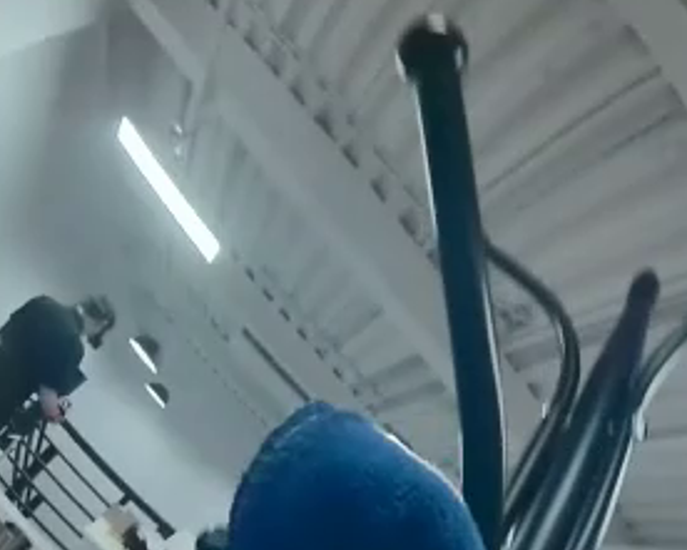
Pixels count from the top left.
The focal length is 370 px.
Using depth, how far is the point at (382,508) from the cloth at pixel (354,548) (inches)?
0.5in
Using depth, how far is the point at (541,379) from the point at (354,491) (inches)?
86.2in
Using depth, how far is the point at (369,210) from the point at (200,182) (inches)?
82.1in
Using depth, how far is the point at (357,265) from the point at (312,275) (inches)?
41.8in
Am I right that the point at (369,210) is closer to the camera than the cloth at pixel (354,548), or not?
no
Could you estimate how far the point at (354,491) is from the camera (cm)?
8.0cm
